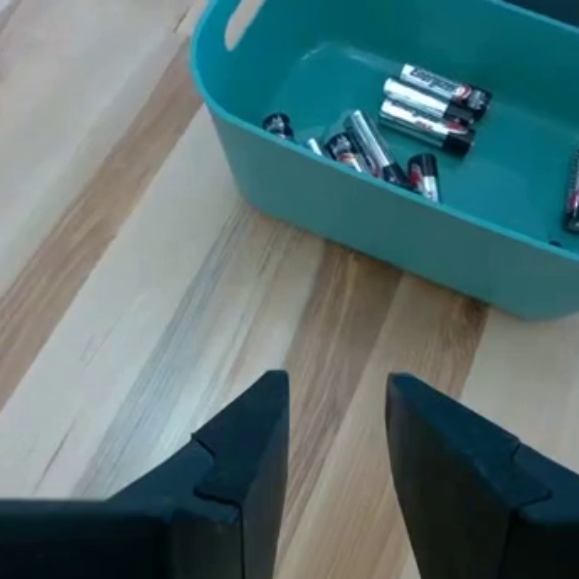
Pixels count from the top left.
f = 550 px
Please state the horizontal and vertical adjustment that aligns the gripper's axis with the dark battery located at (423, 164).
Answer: In gripper coordinates, pointing the fingers straight at the dark battery located at (423, 164) calls for a shift of 5 centimeters right and 3 centimeters up.
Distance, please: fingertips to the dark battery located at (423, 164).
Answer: My estimate: 18 centimeters.
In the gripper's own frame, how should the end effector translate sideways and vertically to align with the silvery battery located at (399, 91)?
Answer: It's 4 centimeters right and 6 centimeters up in the gripper's frame.
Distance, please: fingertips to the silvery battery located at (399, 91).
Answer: My estimate: 22 centimeters.
